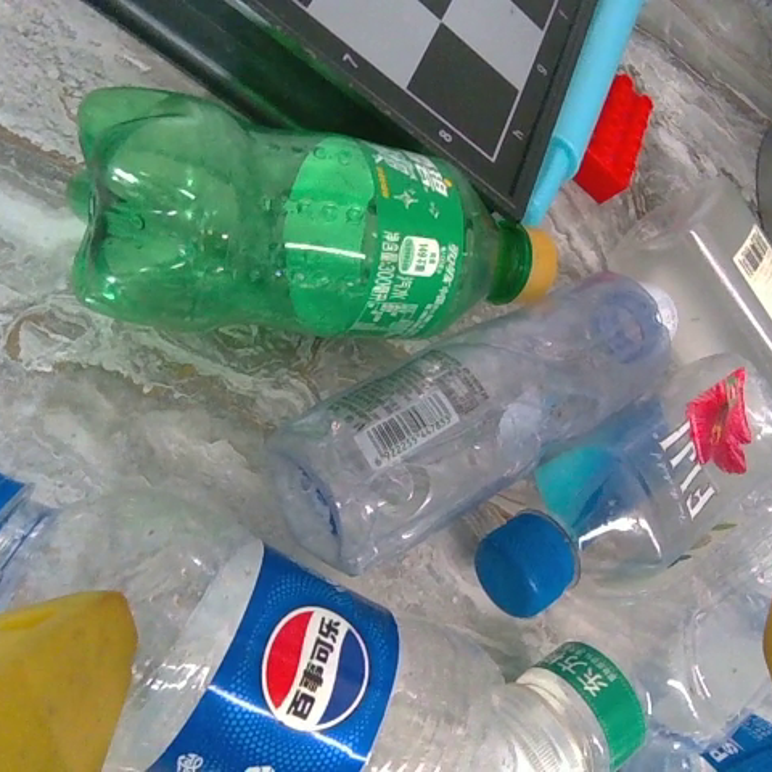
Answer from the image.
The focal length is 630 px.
Sweeping across the image from its left edge, which of the green plastic bottle at pixel (227, 221) or the blue cap at pixel (528, 558) would the gripper draw level with first? The green plastic bottle.
If the image were rotated 180 degrees in its own plane, which side of the green plastic bottle at pixel (227, 221) would the blue cap at pixel (528, 558) be on, left or right? Left.
